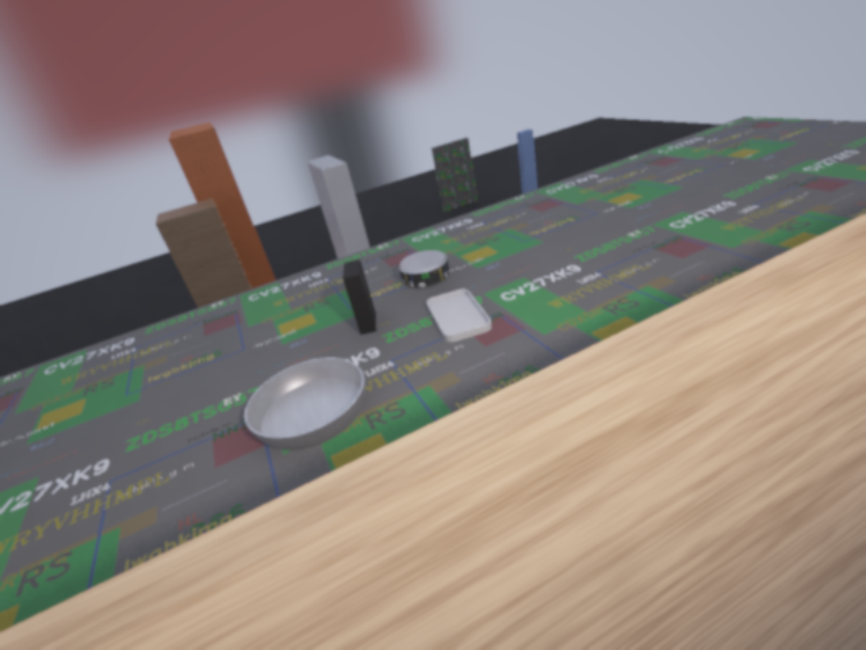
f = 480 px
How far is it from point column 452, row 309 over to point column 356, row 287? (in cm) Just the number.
14.8
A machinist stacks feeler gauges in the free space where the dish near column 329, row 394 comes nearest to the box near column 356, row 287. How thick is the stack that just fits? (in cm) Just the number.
9.3
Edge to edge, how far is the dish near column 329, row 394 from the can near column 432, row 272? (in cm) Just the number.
23.2
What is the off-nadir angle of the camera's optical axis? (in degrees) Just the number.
60
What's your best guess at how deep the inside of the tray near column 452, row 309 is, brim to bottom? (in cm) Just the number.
0.8
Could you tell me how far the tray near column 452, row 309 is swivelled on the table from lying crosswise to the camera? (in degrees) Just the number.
76
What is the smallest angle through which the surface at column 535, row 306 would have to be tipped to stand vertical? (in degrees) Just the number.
90
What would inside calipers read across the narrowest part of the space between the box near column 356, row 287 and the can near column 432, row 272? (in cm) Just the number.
8.5
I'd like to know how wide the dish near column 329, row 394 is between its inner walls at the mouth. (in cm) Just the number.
13.7
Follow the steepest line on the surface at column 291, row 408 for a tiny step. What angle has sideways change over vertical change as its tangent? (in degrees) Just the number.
90
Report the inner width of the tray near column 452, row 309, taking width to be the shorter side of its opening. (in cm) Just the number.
6.4
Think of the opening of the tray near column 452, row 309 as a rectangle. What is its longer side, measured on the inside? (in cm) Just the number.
11.7
